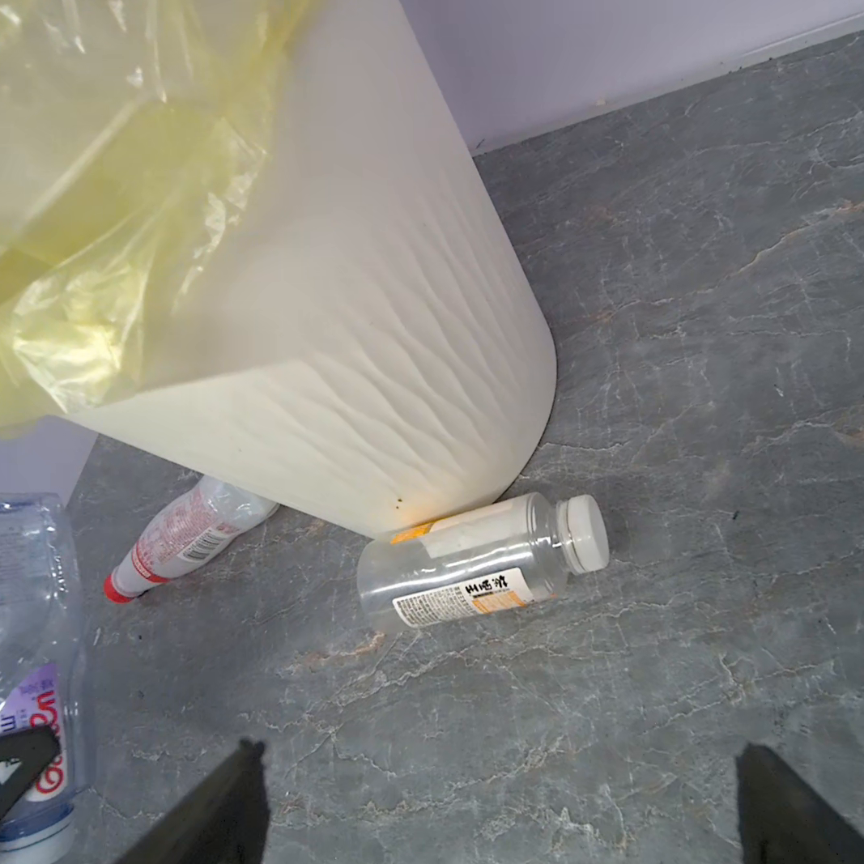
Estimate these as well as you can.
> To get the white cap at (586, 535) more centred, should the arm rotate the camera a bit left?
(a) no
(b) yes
(a) no
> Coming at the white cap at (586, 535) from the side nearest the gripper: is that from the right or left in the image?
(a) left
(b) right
(a) left
